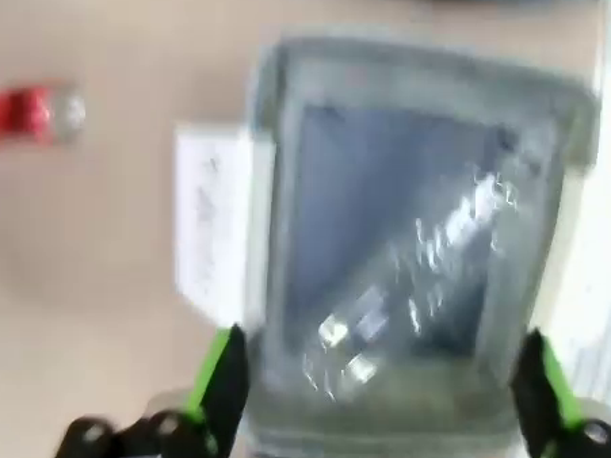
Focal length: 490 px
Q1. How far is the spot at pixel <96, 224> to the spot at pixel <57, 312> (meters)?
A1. about 0.072 m

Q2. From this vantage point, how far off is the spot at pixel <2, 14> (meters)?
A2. about 0.281 m

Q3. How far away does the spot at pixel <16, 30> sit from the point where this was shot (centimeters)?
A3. about 28.2 cm

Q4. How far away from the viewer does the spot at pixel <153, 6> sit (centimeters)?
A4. about 27.7 cm

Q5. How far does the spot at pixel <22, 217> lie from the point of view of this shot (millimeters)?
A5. about 303 mm

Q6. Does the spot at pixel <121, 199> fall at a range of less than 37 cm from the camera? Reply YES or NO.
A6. YES

